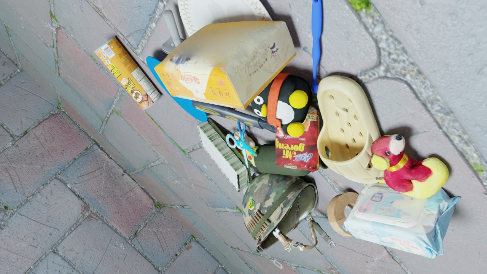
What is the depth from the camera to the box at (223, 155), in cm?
97.6
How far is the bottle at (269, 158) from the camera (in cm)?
77.9
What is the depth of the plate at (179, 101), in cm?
92.5
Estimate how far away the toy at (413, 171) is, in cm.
57.2
